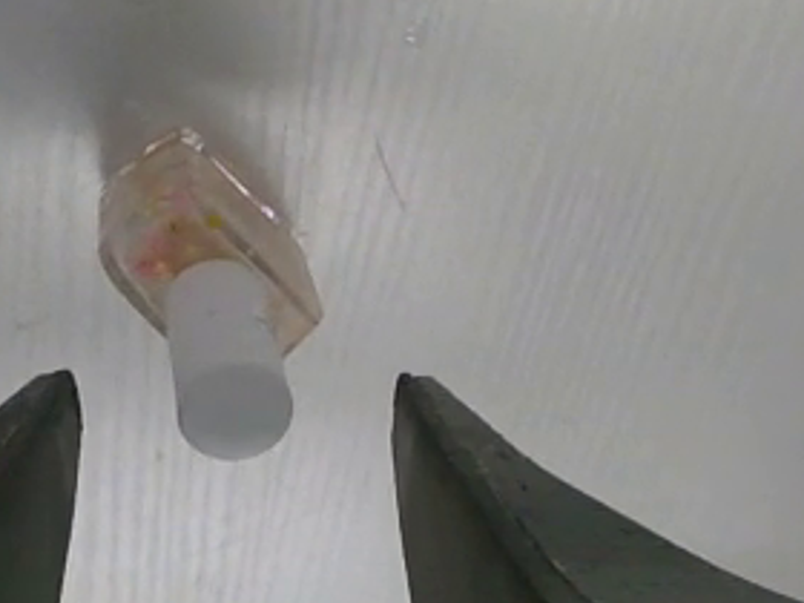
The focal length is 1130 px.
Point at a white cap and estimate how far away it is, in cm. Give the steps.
Location: (234, 406)
Endpoints: (174, 367), (279, 353)
Apparent size = √((279 - 174)² + (367 - 353)²) = 106 px
Physical size ≈ 1.4 cm
Distance = focal length × physical size / apparent size = 1130 × 1.4 / 106 = 14.9 cm
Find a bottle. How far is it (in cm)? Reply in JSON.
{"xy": [196, 251], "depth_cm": 17.0}
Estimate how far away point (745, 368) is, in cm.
23.4
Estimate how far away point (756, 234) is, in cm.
21.9
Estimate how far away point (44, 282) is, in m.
0.209
